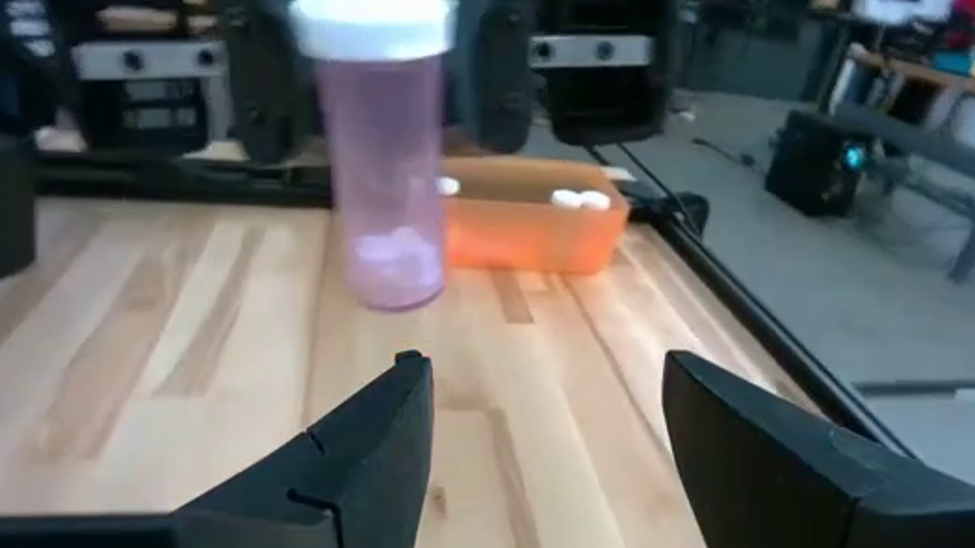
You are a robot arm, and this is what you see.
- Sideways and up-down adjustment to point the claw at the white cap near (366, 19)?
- 3.2 centimeters left, then 6.1 centimeters up
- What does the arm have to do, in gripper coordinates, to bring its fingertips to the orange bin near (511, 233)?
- 0.7 centimeters left, then 8.8 centimeters down, then 40.3 centimeters forward
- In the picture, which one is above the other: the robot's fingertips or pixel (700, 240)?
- Pixel (700, 240)
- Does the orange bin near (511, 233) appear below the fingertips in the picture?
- No
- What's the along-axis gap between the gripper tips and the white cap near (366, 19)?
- Around 0.7 centimeters
